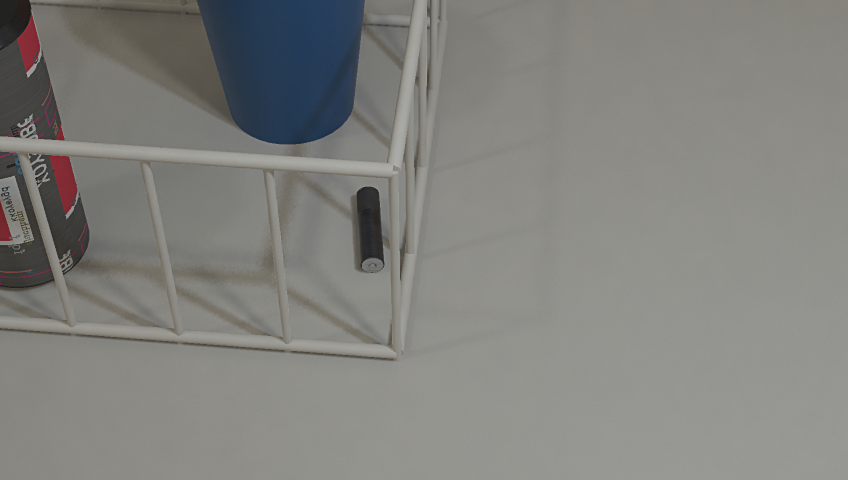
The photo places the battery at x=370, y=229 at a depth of 61.0 centimetres.
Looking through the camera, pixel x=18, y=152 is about 50.3 centimetres away.
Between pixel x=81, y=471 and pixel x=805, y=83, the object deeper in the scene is pixel x=805, y=83.
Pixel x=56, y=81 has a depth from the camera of 69.3 centimetres.
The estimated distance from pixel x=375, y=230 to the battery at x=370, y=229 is 0.2 centimetres.
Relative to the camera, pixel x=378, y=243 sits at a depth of 60.6 centimetres.
